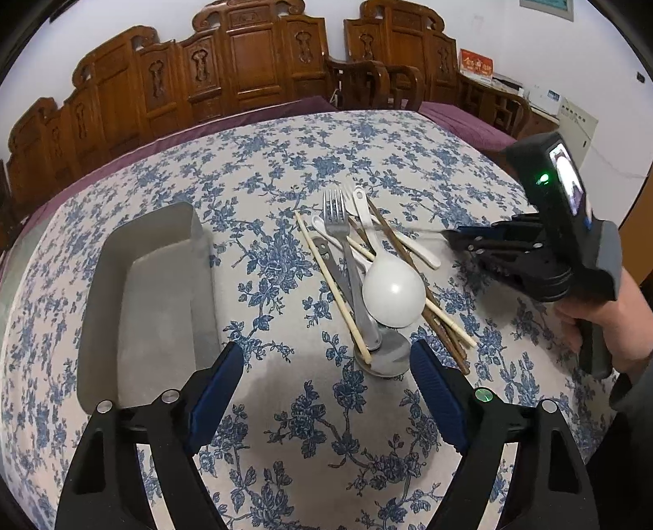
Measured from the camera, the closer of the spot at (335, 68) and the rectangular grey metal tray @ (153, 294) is the rectangular grey metal tray @ (153, 294).
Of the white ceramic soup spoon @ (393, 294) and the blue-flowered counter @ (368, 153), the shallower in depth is the white ceramic soup spoon.
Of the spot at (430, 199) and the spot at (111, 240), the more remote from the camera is the spot at (430, 199).
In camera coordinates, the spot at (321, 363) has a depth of 18.4 cm.
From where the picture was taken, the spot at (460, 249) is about 25.9 cm away.
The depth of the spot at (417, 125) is 52.8 cm.
